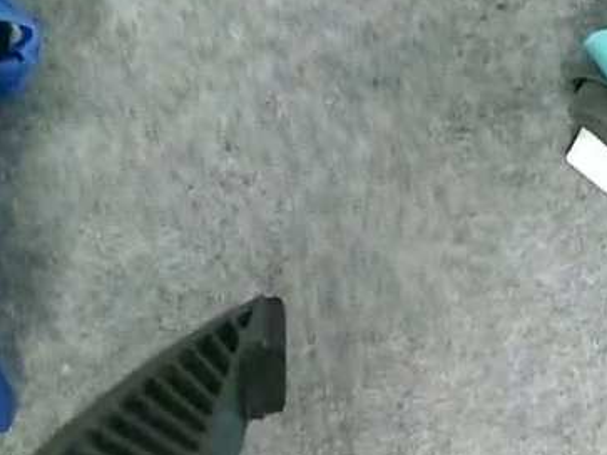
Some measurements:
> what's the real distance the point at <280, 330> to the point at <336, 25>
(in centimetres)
15.8
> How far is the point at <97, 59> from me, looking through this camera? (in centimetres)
24.8
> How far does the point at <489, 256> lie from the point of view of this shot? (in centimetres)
27.1
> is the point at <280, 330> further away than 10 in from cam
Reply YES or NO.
NO
